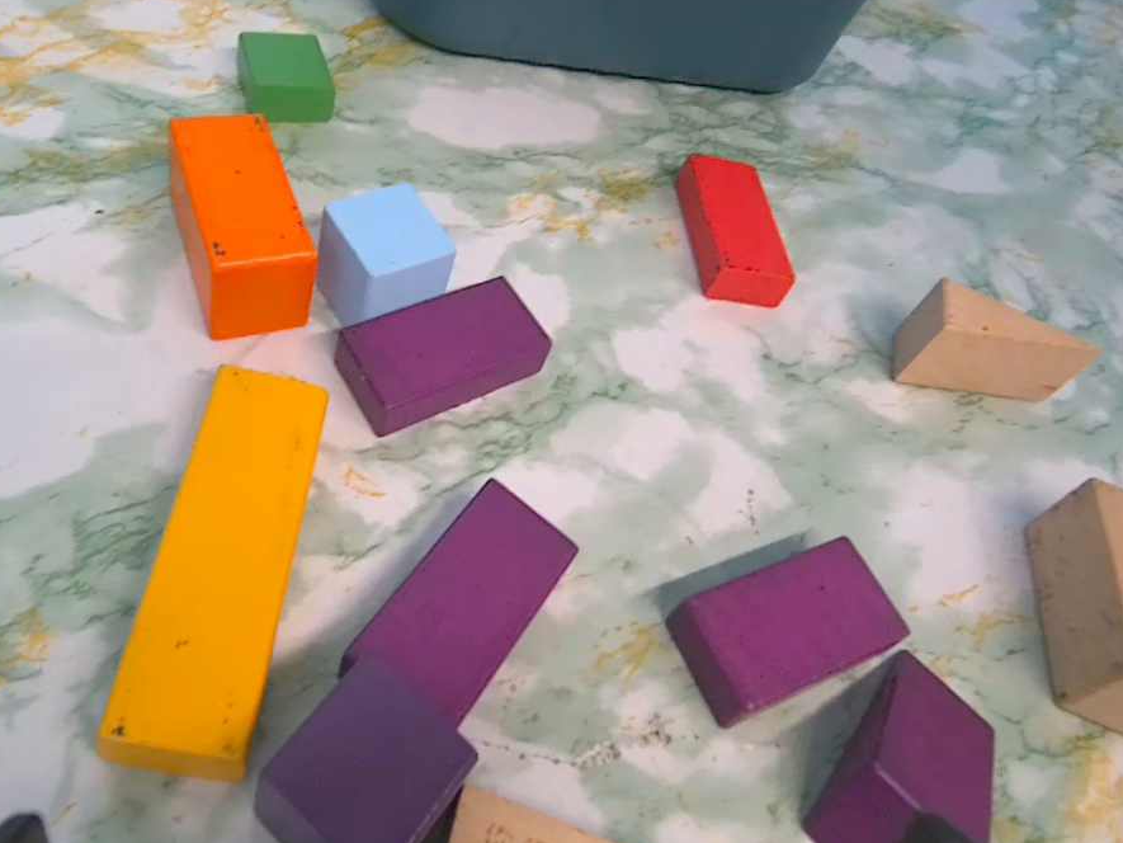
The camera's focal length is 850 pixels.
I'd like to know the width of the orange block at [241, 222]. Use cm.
approximately 3.3 centimeters

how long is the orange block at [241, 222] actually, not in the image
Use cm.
approximately 6.4 centimeters

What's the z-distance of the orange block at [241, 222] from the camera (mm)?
approximately 238 millimeters

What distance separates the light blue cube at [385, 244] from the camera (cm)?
approximately 24.7 centimeters

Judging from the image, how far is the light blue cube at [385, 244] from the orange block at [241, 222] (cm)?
approximately 4.1 centimeters

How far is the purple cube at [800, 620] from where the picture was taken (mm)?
approximately 224 millimeters

